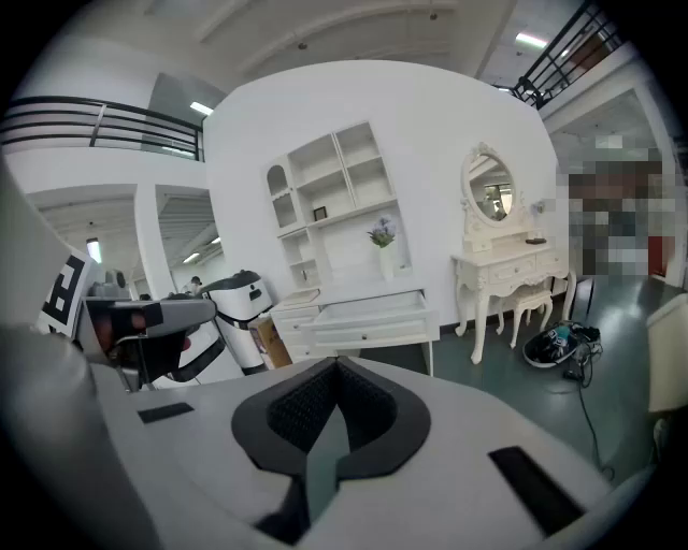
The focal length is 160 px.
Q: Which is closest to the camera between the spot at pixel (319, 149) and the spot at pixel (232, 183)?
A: spot at pixel (319, 149)
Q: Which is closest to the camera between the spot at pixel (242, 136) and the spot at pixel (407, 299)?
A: spot at pixel (407, 299)
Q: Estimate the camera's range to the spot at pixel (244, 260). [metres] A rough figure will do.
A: 1.7
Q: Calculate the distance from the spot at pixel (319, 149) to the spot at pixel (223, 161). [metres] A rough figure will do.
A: 1.4
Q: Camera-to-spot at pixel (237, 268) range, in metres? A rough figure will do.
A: 1.8
